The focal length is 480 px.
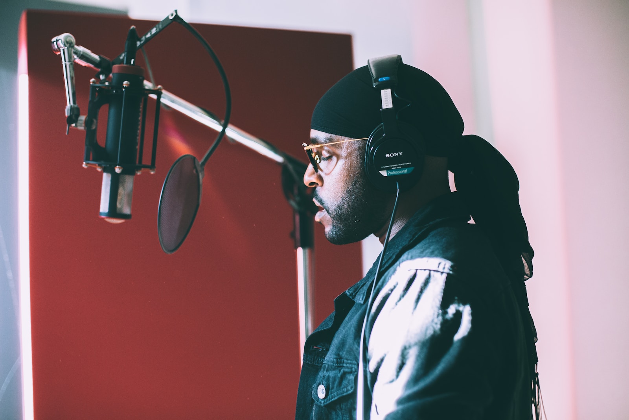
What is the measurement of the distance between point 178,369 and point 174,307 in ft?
0.65

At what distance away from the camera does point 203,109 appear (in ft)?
3.76

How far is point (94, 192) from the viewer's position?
5.02ft

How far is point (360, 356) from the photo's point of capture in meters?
0.71

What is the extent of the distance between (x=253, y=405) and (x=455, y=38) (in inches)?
62.5

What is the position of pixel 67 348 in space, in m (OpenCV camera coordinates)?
(-0.75, 0.42, 1.46)

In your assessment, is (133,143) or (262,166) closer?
(133,143)

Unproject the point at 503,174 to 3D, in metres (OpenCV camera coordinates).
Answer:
(0.35, -0.07, 0.88)

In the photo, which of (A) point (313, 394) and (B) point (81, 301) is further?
(B) point (81, 301)

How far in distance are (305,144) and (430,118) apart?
0.86 ft

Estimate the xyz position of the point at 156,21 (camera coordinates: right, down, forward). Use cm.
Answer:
(-54, -64, 164)

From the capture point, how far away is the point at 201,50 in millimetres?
1667

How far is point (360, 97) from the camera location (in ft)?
2.90

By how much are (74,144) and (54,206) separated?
0.20 m

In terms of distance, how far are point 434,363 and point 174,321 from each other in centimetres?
116

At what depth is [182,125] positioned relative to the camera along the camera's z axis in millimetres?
1646

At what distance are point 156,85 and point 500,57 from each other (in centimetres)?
129

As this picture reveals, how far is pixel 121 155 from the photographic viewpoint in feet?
2.79

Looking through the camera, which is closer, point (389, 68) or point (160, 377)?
point (389, 68)

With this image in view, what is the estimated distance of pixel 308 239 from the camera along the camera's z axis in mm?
1366

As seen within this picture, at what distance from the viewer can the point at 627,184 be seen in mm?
1633

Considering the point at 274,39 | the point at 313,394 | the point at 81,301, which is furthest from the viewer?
the point at 274,39

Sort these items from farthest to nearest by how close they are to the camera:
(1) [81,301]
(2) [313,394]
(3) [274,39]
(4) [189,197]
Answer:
1. (3) [274,39]
2. (1) [81,301]
3. (4) [189,197]
4. (2) [313,394]
